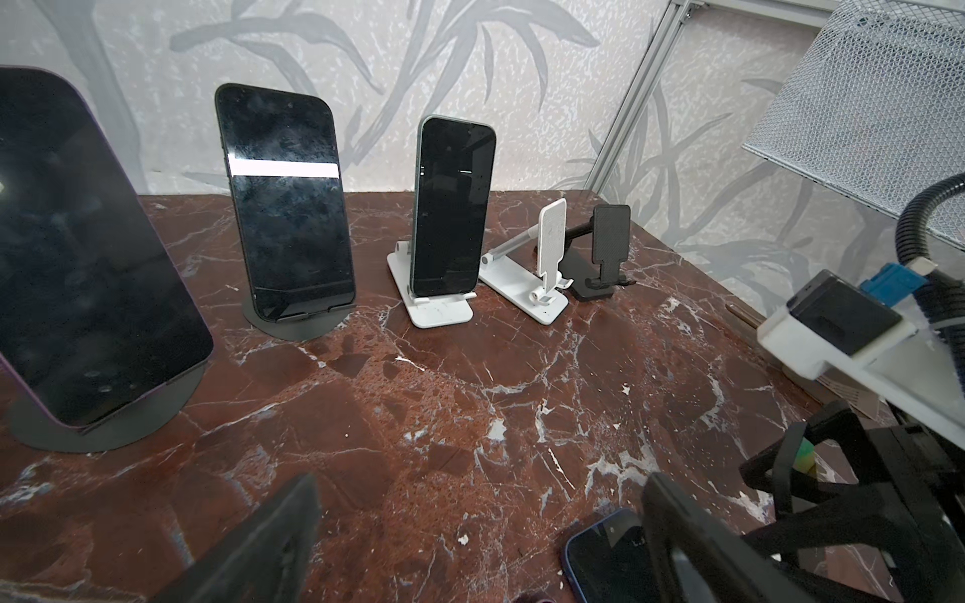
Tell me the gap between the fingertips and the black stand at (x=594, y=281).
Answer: The fingertips are 36.8 cm from the black stand at (x=594, y=281).
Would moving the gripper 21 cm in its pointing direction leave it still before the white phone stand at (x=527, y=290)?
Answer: yes
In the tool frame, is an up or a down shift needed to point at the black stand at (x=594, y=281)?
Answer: To aim directly at the black stand at (x=594, y=281), the end effector must shift, in its own frame, down.
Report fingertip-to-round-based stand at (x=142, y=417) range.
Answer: About 23.7 cm.
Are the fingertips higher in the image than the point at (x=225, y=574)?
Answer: Yes.
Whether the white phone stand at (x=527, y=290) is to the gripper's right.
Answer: yes
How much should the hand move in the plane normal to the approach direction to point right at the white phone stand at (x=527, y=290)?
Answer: Aligning the claw with the white phone stand at (x=527, y=290) in the gripper frame takes 5.8 cm to the right and 8.8 cm down.
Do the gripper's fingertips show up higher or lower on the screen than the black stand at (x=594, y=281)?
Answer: In the picture, the gripper's fingertips appear lower than the black stand at (x=594, y=281).
